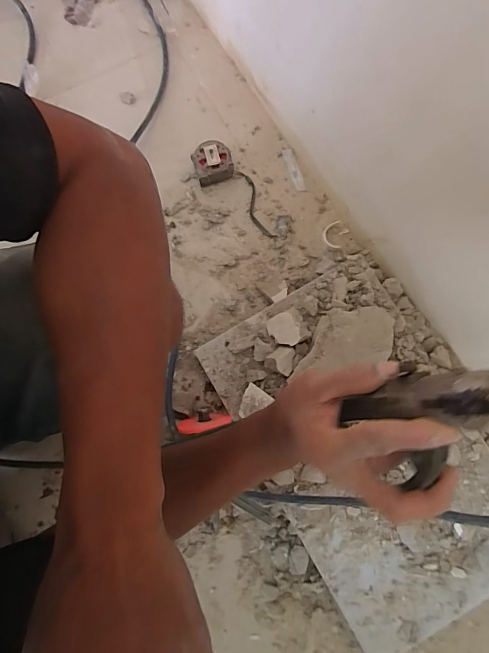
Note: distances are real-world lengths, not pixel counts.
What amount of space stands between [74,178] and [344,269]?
0.45m

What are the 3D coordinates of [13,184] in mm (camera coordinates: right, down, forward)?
(-127, -78, 216)

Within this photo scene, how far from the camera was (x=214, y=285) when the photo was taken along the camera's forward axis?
2.129 feet

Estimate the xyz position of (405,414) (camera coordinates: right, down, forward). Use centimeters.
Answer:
(9.6, 5.2, 23.5)

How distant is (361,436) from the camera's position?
0.796ft

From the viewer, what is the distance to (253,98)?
71.1cm

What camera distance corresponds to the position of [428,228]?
493mm

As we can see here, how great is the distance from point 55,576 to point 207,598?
18.06 inches

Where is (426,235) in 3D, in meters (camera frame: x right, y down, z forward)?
(0.234, -0.116, 0.504)

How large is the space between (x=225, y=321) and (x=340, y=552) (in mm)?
374

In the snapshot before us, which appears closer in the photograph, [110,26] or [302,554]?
[302,554]

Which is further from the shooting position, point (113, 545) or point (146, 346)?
point (146, 346)

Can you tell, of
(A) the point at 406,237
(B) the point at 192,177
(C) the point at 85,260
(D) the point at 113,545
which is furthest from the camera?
(B) the point at 192,177

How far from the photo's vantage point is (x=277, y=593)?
553 millimetres

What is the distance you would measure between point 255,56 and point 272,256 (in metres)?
0.33

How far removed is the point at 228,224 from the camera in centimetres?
66.9

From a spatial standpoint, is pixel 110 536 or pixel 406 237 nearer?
pixel 110 536

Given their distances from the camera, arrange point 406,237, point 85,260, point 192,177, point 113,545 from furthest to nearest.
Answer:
point 192,177 > point 406,237 > point 85,260 > point 113,545

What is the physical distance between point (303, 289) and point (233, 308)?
11.8 centimetres

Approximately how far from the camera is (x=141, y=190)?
0.26m

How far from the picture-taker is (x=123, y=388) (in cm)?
21.7

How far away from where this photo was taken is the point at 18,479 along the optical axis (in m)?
0.60

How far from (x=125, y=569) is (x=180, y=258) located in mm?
527
